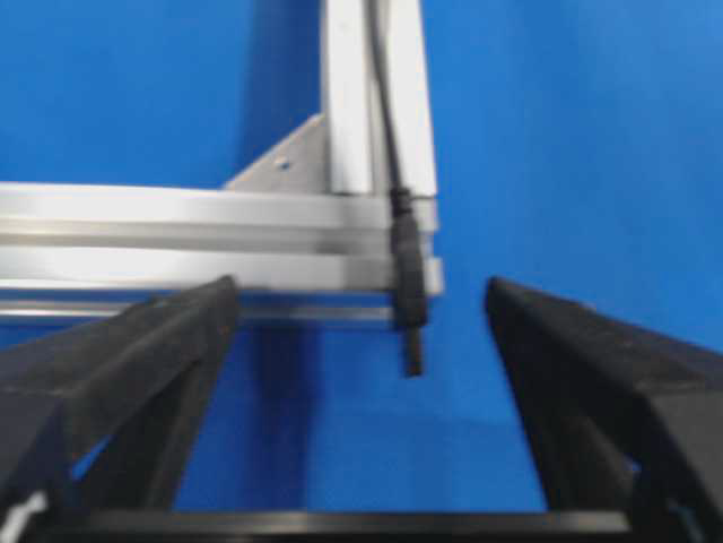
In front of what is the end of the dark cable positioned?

The end of the dark cable is in front of the silver metal frame.

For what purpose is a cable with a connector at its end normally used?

Carrying electrical power or signals

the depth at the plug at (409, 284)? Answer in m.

0.17

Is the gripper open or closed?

The gripper is open.

